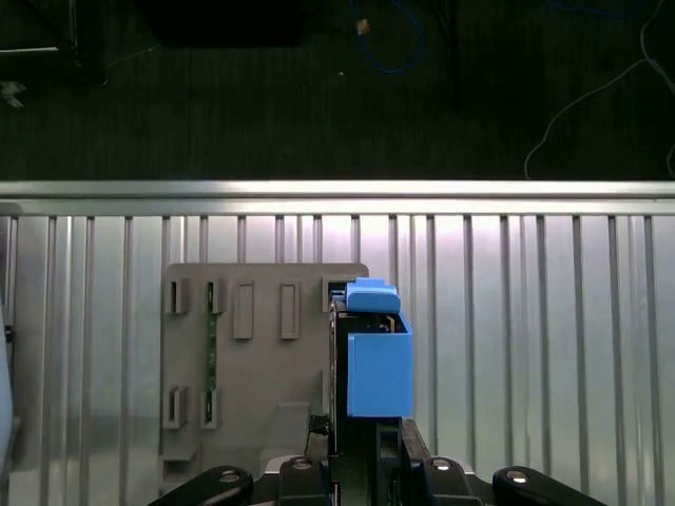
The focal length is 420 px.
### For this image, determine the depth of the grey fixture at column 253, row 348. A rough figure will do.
About 42 cm

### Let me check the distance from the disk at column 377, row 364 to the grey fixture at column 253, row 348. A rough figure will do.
About 32 cm

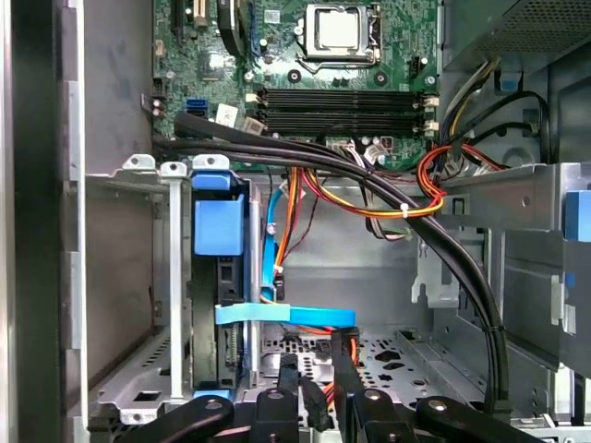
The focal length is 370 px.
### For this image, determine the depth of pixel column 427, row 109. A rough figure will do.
About 31 cm

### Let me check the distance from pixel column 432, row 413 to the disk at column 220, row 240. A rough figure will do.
About 11 cm

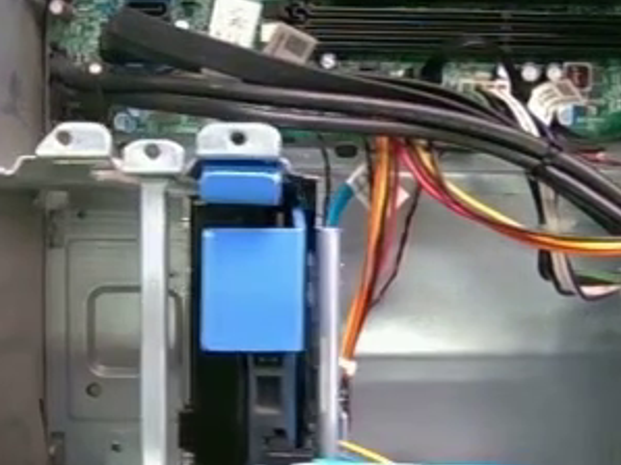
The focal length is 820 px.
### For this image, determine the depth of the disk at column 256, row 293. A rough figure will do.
About 17 cm

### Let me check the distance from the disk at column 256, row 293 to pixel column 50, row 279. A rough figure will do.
About 17 cm

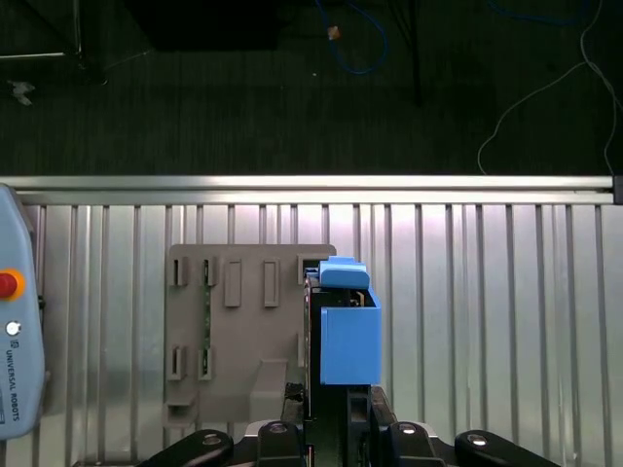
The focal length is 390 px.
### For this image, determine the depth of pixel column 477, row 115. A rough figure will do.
About 134 cm

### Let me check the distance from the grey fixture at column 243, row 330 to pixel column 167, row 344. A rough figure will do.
About 9 cm

